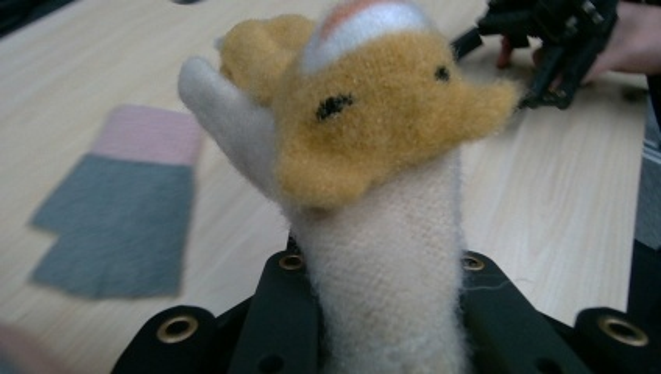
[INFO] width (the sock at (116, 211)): 10.7 centimeters
